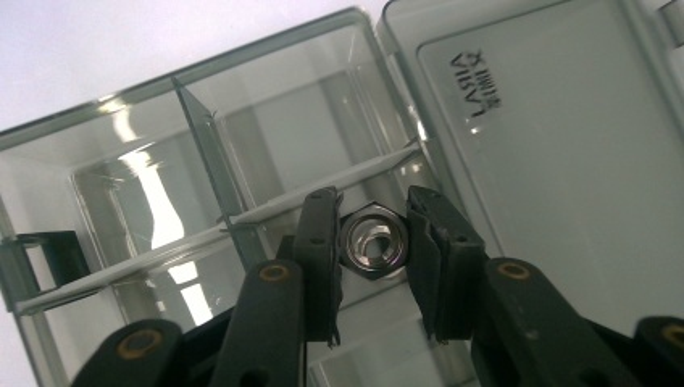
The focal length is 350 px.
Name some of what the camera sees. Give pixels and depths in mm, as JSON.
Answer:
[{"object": "small metal hex nut", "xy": [371, 241], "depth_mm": 93}]

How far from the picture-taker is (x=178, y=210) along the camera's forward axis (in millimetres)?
142

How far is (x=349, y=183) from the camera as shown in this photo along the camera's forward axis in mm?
139

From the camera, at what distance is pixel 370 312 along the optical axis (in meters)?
0.144

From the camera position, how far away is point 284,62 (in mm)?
148

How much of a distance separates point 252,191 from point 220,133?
1.08 inches

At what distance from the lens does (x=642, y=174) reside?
0.152m

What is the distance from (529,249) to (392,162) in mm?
73

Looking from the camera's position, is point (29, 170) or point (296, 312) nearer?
point (296, 312)

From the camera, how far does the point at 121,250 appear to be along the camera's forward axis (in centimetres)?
14.0

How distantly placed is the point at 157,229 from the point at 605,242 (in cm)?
18.8

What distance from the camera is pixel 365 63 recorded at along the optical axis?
0.490 ft

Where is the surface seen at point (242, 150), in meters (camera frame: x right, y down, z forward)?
(-0.040, -0.018, 0.144)

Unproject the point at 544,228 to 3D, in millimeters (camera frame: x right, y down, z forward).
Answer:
(85, 14, 146)

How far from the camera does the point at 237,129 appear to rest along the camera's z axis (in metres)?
0.145
